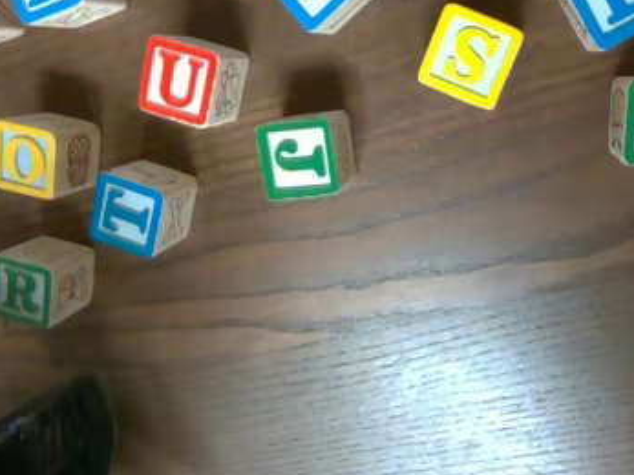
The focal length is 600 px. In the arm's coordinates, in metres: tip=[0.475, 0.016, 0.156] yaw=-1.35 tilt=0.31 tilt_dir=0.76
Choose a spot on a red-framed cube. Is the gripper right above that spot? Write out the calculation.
Red-framed cube: pixel (194, 70)
Where the gripper would land: (457, 208)
Error right in the picture ≈ -0.100 m
Error up in the picture ≈ 0.056 m
Picture right, in the arm's axes = (cos(yaw), sin(yaw)) = (cos(-1.35), sin(-1.35)) = (0.219, -0.976)
Picture up, in the arm's axes = (-sin(yaw), cos(yaw)) = (0.976, 0.219)
Move = error right × picture right + error up × picture up = -0.100 × (0.219, -0.976) + 0.056 × (0.976, 0.219) = (0.033, 0.110) m
Target = tip + move = (0.475, 0.016) + (0.033, 0.110) = (0.508, 0.126) m
Length of the move = √(0.033² + 0.110²) = 0.115 m
Lined up (within 0.02 m)? 0.115 ≥ 0.02, so no
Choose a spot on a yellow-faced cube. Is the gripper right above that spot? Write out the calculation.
Yellow-faced cube: pixel (475, 44)
Where the gripper would land: (457, 208)
Error right in the picture ≈ 0.007 m
Error up in the picture ≈ 0.065 m
Picture right, in the arm's axes = (cos(yaw), sin(yaw)) = (cos(-1.35), sin(-1.35)) = (0.219, -0.976)
Picture up, in the arm's axes = (-sin(yaw), cos(yaw)) = (0.976, 0.219)
Move = error right × picture right + error up × picture up = 0.007 × (0.219, -0.976) + 0.065 × (0.976, 0.219) = (0.065, 0.007) m
Target = tip + move = (0.475, 0.016) + (0.065, 0.007) = (0.540, 0.023) m
Length of the move = √(0.065² + 0.007²) = 0.065 m
Lined up (within 0.02 m)? 0.065 ≥ 0.02, so no
